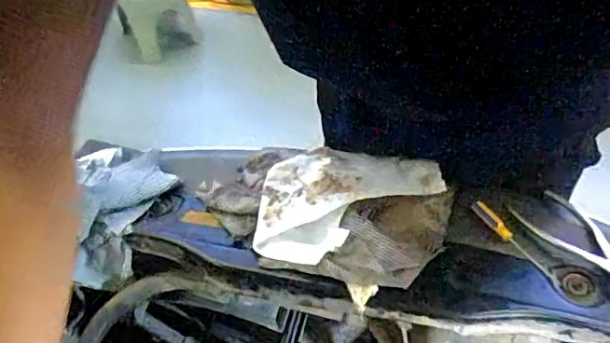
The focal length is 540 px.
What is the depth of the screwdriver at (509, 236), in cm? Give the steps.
Edge pixels: (474, 201), (550, 277)
Real span across the view: about 12.4 cm
Span in pixels = sqrt((550 - 474)^2 + (277 - 201)^2) = 107 px
Distance from the camera = focal length * real span / span in pixels = 540 * 12.4 / 107 = 62.6 cm
